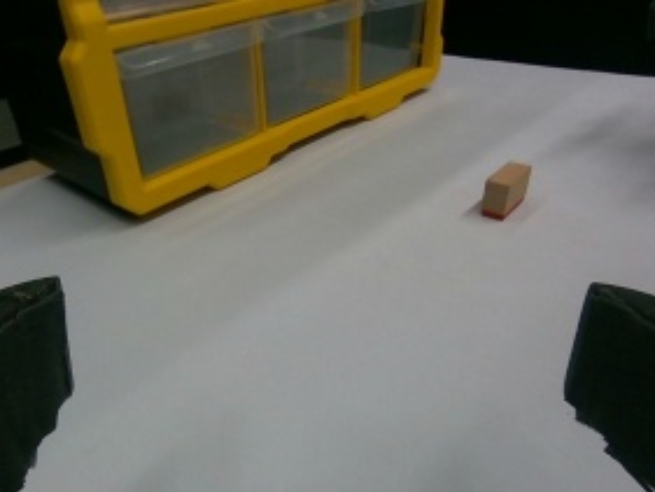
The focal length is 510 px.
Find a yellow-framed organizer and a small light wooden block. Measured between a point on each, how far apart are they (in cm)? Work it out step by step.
Yellow-framed organizer: at (101, 38), depth ≈ 27.5 cm
Small light wooden block: at (504, 192), depth ≈ 30.6 cm
Gap in the image plane ≈ 24.7 cm
Depth gap = 30.6 - 27.5 = 3.1 cm
Straight-line distance = √(gap in the image plane² + depth gap²) = √(24.7² + 3.1²) = 24.9 cm
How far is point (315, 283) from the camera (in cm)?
27.5
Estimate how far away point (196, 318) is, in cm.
25.6
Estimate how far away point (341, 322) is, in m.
0.25
